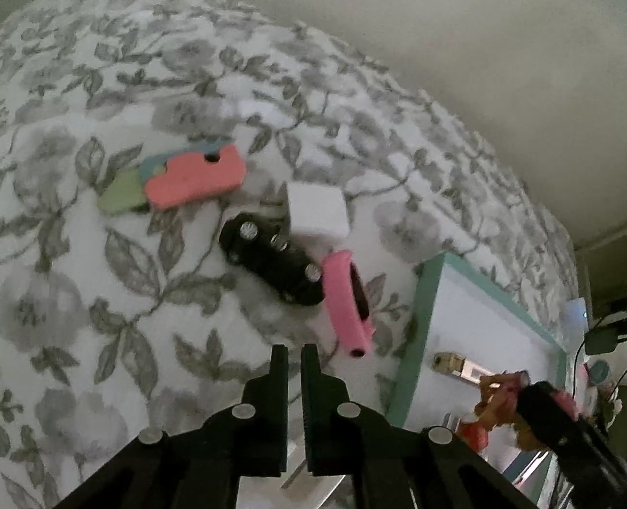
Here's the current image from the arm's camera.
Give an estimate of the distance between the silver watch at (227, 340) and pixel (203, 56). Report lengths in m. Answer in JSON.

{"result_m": null}

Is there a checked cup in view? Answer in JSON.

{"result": false}

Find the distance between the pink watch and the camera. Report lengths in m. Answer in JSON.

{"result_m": 0.161}

